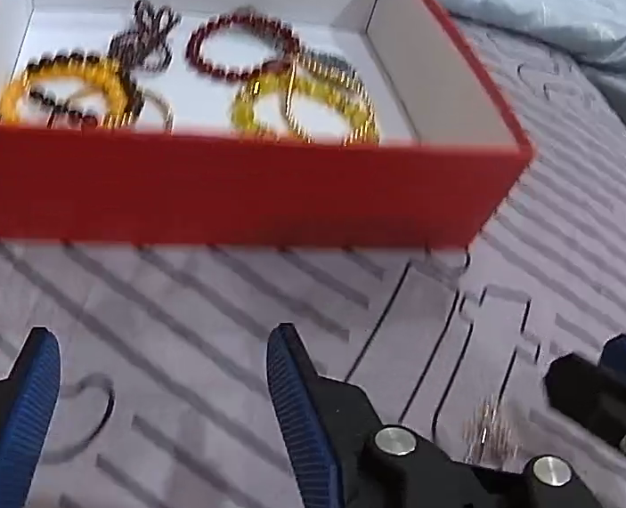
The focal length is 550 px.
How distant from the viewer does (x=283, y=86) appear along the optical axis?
28.8 cm

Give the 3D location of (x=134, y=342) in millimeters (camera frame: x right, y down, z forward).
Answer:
(-62, 32, 187)

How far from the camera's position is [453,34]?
0.862ft

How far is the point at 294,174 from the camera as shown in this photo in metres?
0.189

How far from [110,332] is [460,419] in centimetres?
14.2

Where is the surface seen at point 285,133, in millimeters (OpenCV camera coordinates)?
(-13, -60, 270)

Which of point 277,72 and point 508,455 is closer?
point 508,455

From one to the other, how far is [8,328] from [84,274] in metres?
0.037

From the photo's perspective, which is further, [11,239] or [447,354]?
[447,354]

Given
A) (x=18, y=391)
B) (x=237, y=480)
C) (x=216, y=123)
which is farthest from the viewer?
(x=216, y=123)

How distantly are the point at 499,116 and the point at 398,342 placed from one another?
0.108 m

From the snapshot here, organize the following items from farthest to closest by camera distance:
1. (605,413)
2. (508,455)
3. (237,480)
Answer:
(508,455), (237,480), (605,413)

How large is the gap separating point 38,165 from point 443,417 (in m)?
0.178

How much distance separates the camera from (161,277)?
20.5cm

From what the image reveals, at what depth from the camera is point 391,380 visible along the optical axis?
0.212 m

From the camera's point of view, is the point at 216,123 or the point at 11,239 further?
the point at 216,123

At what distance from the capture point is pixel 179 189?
184 mm

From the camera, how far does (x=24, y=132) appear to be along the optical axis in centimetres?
14.6

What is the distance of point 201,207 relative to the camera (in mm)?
195

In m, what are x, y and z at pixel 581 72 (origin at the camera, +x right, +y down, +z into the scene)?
(0.268, -0.159, 0.462)

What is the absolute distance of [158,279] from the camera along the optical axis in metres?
0.204

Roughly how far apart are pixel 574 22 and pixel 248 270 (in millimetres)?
415

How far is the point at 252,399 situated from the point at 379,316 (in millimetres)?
66
